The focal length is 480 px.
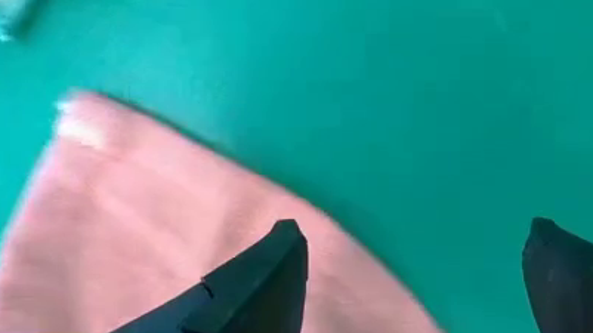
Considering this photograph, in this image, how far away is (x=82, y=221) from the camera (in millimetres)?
146

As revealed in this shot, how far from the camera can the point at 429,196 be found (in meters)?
0.145

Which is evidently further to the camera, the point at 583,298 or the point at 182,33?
the point at 182,33

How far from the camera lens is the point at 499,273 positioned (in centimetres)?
14.4

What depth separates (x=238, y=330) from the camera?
67mm

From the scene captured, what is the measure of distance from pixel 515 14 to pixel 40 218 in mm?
155

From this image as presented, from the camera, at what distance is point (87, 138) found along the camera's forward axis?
14.5 centimetres

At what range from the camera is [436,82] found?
0.146 metres

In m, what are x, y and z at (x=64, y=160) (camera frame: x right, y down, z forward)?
(-0.064, -0.002, 0.146)

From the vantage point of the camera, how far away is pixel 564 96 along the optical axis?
0.473ft

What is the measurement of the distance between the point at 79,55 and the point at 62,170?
0.112 feet

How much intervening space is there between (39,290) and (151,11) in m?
0.087

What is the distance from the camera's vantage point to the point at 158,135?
14.5cm

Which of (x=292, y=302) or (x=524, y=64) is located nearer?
(x=292, y=302)

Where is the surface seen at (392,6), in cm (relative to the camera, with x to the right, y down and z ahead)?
(3.0, -5.0, 14.7)

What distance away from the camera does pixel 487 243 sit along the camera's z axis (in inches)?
5.68

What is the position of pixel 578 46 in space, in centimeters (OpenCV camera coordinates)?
(9.3, -3.9, 14.4)

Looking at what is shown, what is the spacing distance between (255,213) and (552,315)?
0.087m

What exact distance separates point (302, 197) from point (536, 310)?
0.245 feet
